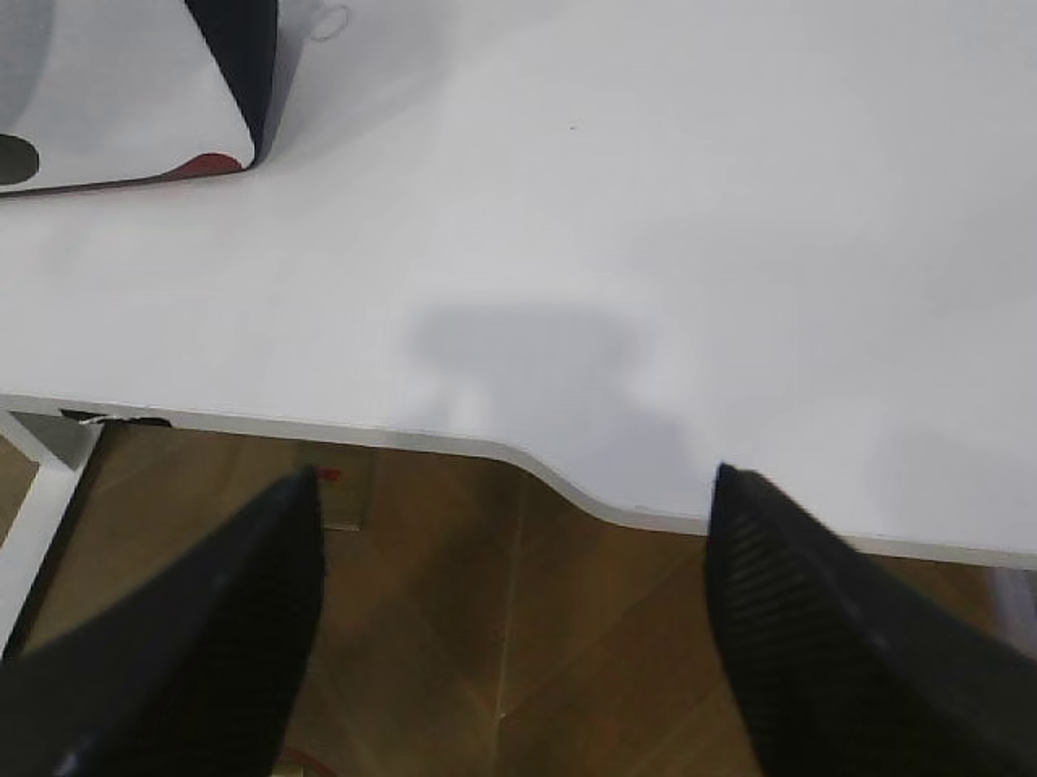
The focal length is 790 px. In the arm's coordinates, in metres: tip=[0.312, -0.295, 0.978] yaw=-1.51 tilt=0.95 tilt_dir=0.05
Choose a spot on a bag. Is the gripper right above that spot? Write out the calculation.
Bag: pixel (120, 89)
Where the gripper would land: (498, 694)
Offset right in the picture ~ -0.172 m
Offset up in the picture ~ 0.253 m
Picture right, in the arm's axes = (cos(yaw), sin(yaw)) = (cos(-1.51), sin(-1.51)) = (0.061, -0.998)
Picture up, in the arm's axes = (-sin(yaw), cos(yaw)) = (0.998, 0.061)
Move = offset right * picture right + offset up * picture up = -0.172 * (0.061, -0.998) + 0.253 * (0.998, 0.061) = (0.242, 0.187) m
Target = tip + move = (0.312, -0.295) + (0.242, 0.187) = (0.554, -0.108) m
Length of the move = sqrt(0.242**2 + 0.187**2) = 0.306 m
Lined up (within 0.02 m)? 0.306 >= 0.02, so no
